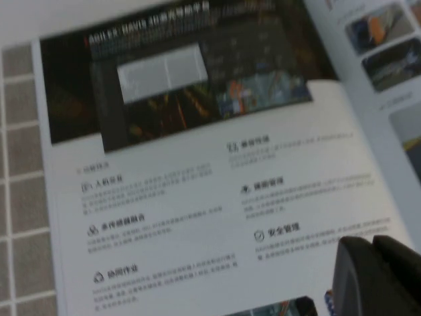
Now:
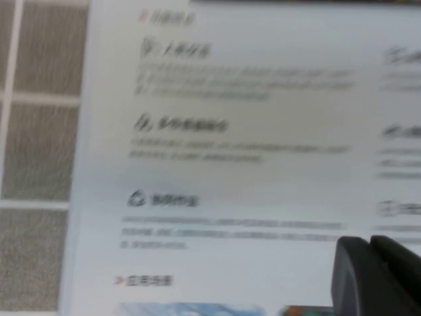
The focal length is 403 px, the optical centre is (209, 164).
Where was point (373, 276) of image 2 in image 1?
on the gripper
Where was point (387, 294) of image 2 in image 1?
on the gripper
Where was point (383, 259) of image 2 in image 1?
on the gripper
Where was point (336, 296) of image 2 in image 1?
on the gripper
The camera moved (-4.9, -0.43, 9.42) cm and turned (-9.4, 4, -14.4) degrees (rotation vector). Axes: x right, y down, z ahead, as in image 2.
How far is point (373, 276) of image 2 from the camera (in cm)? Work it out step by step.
Match in image 1: it moves with the camera, so can't triangulate
Depth ≈ 8.8 cm
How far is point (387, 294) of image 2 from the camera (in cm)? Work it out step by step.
Match in image 1: it moves with the camera, so can't triangulate
Depth ≈ 8.0 cm
